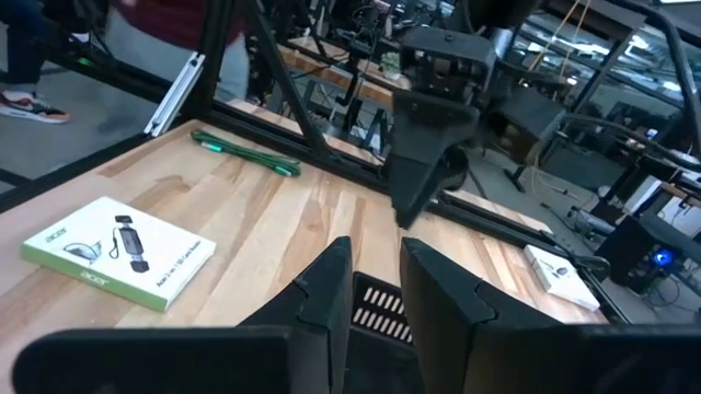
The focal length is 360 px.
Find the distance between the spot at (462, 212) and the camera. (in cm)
64.8 cm
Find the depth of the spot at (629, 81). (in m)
3.893 m
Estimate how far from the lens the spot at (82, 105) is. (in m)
2.147 m
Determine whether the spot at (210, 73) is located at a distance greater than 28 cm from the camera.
yes
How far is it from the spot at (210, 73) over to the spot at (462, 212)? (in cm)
49.0 cm
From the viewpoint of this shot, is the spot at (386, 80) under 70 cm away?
no
